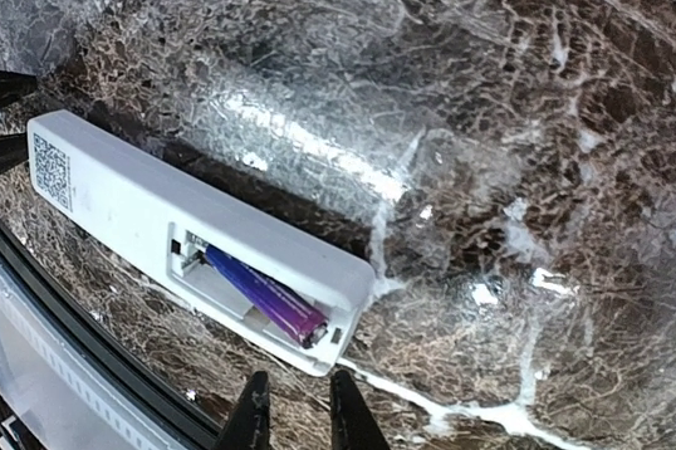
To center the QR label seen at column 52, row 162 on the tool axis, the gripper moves 9.8 cm left and 2.4 cm up.
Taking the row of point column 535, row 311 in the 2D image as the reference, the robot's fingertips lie below it.
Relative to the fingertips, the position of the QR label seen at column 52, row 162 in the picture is higher.
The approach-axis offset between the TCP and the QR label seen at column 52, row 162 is 7.5 cm.
